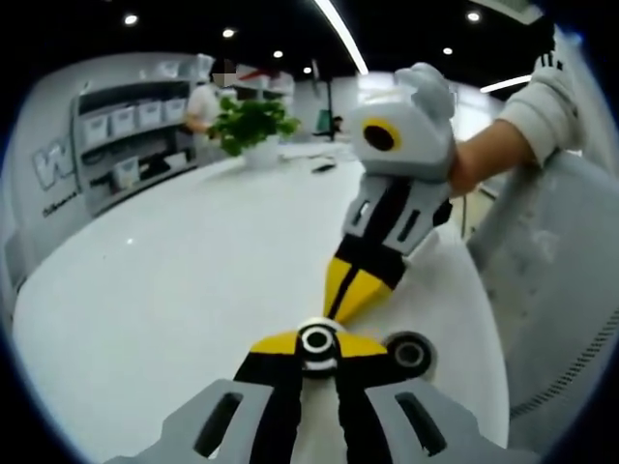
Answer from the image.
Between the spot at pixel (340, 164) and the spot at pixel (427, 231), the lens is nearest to the spot at pixel (427, 231).
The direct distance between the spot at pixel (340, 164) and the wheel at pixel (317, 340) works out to 0.693 metres.
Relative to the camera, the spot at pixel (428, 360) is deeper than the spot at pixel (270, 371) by 0.031 metres.
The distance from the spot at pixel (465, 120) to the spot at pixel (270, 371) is 5.612 metres.
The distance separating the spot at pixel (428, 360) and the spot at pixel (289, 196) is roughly 0.386 metres.
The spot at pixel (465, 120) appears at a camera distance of 3.282 metres.
